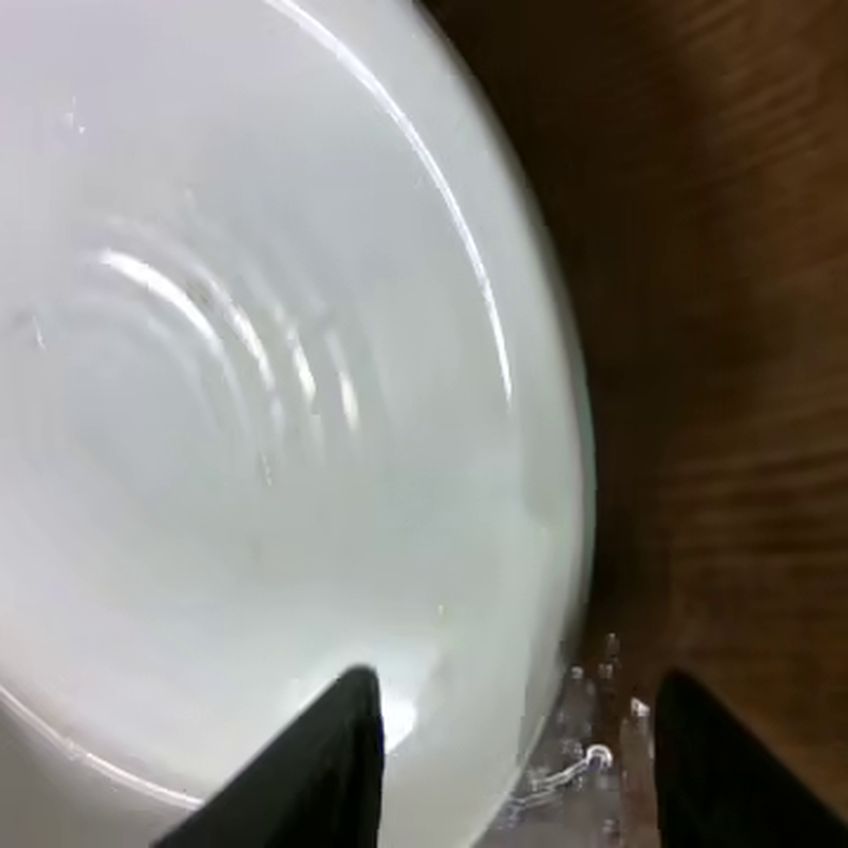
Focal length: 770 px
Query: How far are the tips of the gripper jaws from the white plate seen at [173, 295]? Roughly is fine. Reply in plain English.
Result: Distance is 9 centimeters.
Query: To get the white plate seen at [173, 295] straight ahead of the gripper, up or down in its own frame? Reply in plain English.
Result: It's up in the gripper's frame.
